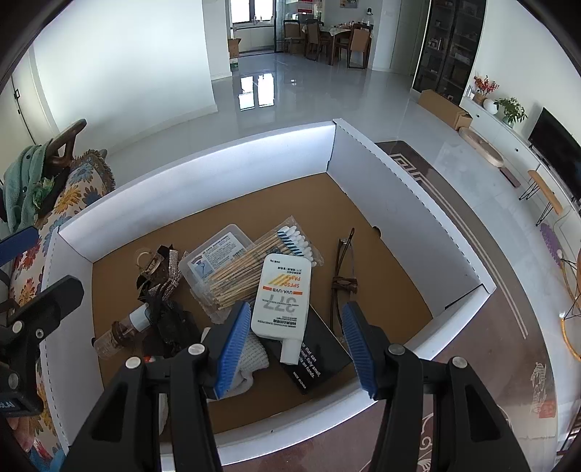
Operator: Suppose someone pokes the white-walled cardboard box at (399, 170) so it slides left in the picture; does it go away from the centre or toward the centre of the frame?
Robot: toward the centre
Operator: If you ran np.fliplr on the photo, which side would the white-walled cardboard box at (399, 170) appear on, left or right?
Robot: left
